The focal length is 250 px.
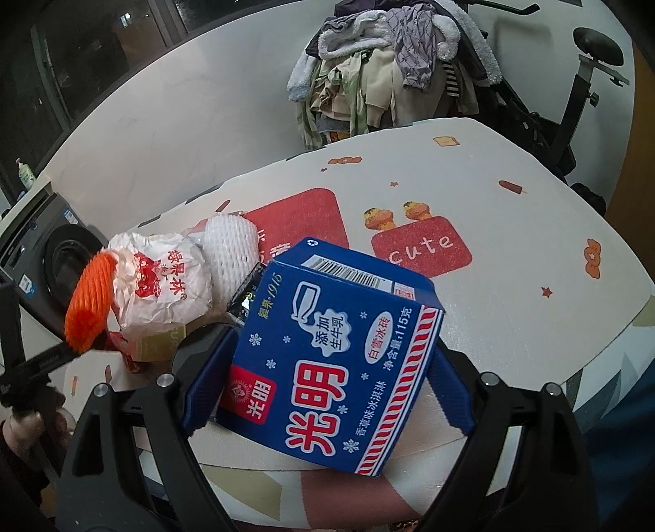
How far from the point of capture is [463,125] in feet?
1.34

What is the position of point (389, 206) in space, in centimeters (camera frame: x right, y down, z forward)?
(7.7, -6.9, 30.0)

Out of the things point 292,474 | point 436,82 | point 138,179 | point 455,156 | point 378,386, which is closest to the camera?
point 378,386

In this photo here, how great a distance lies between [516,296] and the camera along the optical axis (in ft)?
0.59

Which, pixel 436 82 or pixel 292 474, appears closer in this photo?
pixel 292 474

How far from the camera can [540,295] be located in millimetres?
169

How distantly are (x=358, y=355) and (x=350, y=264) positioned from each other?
41 mm

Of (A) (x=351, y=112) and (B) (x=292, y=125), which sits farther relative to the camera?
(B) (x=292, y=125)

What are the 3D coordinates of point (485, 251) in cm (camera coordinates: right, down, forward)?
(15.9, -1.1, 21.8)

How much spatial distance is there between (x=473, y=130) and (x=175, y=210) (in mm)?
680

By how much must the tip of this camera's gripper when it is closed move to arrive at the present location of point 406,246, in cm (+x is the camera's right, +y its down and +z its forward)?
(8.1, -5.3, 12.4)

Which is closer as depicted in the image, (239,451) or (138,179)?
(239,451)

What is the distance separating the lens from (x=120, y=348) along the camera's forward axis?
0.19m

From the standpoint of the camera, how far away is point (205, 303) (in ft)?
0.67

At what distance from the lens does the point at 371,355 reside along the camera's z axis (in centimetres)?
8.9

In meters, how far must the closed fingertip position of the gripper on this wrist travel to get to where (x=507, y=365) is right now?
0.15

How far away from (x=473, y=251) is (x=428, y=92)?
588 millimetres

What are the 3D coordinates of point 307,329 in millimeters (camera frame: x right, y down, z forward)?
(-8, 25, 92)

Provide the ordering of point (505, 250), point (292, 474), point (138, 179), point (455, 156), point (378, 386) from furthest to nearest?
1. point (138, 179)
2. point (455, 156)
3. point (505, 250)
4. point (292, 474)
5. point (378, 386)

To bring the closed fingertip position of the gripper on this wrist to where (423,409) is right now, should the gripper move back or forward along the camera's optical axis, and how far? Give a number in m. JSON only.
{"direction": "forward", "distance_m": 0.023}

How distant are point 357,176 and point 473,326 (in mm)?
273

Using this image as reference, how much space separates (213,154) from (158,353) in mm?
1058

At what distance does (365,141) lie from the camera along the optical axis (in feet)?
1.45

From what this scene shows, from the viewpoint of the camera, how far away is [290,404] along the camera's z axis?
0.288 feet

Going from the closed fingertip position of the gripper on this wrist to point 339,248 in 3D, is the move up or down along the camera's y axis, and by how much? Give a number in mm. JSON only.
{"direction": "up", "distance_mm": 44}

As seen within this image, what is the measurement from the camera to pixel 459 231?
0.24 metres

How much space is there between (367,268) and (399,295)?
0.081ft
